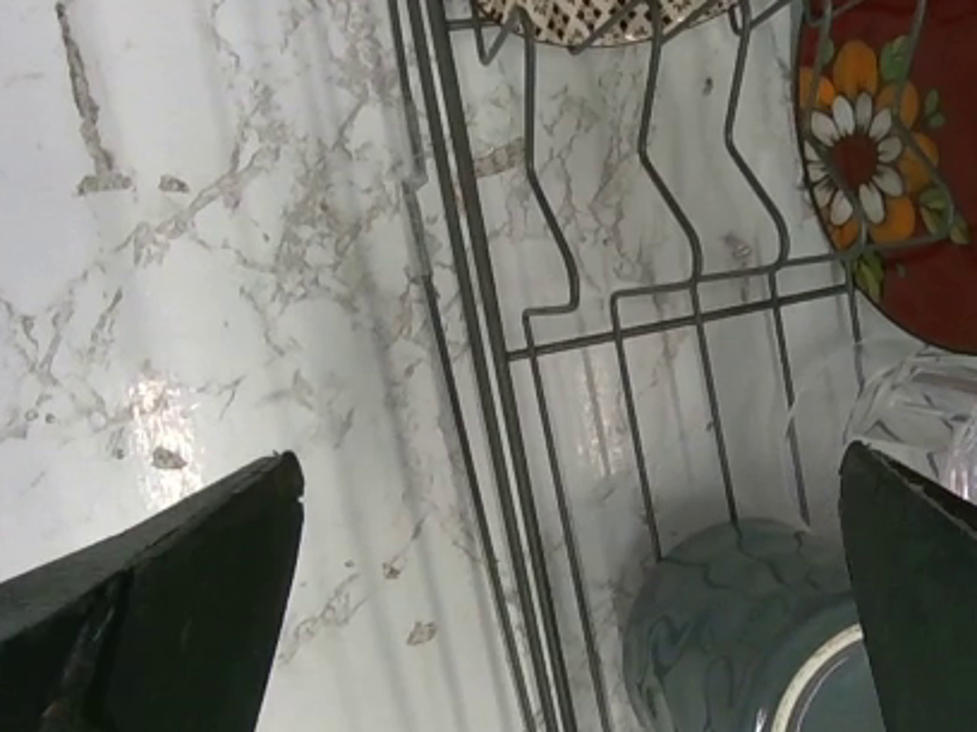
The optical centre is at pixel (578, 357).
Along the camera's axes (x right, y down, z forward), how many mm is the mug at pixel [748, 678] from the gripper's fingertips in x, in y, and in z? Make each value positive if it lies on that axis's positive side of the fingertips.
=> (46, 66, 96)
